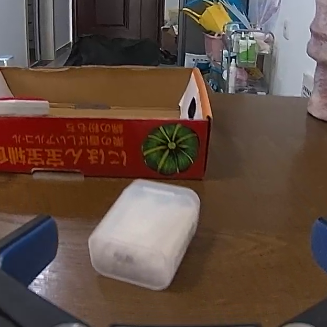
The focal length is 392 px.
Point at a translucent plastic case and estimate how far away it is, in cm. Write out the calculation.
Position in the image: (146, 231)
Edge pixels: (105, 213), (186, 251)
Size in the image = sqrt((186 - 105)^2 + (251 - 213)^2) = 89 px
Physical size: about 6.8 cm
Depth = focal length * physical size / size in the image = 392 * 6.8 / 89 = 30.0 cm
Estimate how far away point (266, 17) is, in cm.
234.7
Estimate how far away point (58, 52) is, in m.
4.369
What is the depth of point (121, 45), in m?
1.854
